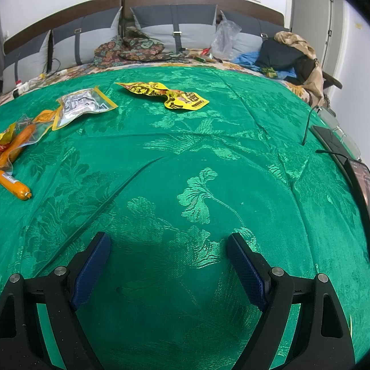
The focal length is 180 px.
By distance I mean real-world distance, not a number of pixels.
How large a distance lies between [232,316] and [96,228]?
11.4cm

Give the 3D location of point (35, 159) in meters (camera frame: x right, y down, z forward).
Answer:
(-0.183, -0.034, 0.157)

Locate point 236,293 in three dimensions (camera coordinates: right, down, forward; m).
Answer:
(0.036, 0.070, 0.096)

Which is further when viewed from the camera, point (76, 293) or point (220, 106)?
point (220, 106)

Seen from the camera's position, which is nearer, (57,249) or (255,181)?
(57,249)

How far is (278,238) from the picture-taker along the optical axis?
121mm

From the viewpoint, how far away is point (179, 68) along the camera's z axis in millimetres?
403

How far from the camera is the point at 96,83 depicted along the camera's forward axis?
0.320 m

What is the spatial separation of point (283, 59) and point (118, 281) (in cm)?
124.8

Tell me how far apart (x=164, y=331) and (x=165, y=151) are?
0.501ft

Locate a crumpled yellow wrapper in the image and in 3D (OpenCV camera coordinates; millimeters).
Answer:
[165, 94], at (-26, -141, 245)

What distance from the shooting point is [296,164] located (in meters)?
0.179

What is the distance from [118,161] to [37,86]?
3.440 feet

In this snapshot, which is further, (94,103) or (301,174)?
(94,103)

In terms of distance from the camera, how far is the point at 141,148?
0.173 metres

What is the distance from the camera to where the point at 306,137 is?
22.2 centimetres

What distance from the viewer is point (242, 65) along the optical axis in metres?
0.844

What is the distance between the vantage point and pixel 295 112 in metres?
0.284
